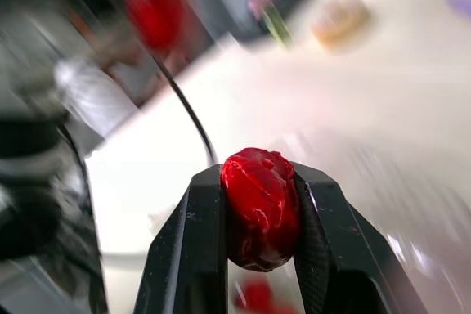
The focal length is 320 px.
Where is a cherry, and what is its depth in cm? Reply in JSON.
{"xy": [261, 207], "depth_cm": 7.0}
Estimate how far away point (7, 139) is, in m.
0.236
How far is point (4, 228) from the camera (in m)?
0.247
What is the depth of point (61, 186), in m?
0.282
